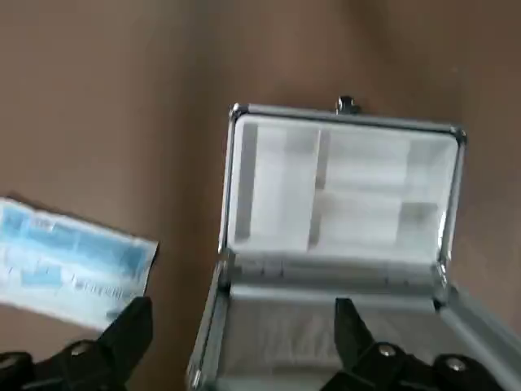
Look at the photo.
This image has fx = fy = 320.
Only counting the approach direction, the white plastic compartment tray located at <337, 191> is forward of the fingertip plane by 0.200 meters.
On the wrist cam picture, the white plastic compartment tray located at <337, 191> is away from where the fingers aim, vertically, by 0.036 meters up.
The left/right gap between the gripper fingers and the white plastic compartment tray located at <337, 191> measures 0.088 meters right.
